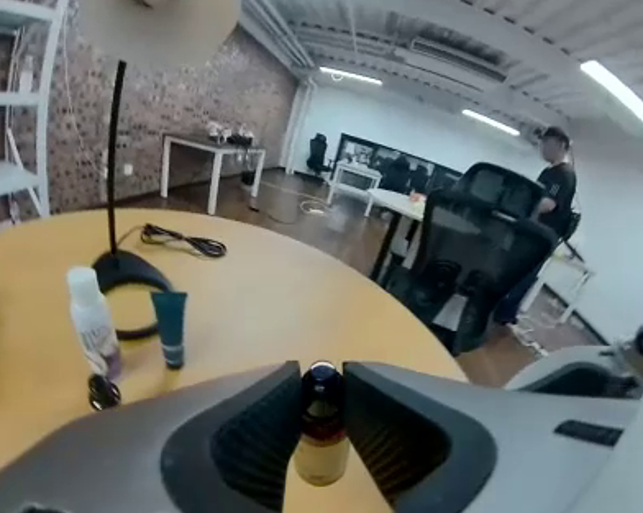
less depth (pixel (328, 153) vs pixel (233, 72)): pixel (233, 72)
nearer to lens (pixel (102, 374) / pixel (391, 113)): pixel (102, 374)
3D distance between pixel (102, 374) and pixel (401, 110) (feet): 18.8
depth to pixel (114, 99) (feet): 0.8
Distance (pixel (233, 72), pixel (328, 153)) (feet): 8.7
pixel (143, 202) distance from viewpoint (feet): 7.5
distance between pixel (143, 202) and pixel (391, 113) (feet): 15.7
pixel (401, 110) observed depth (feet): 14.9
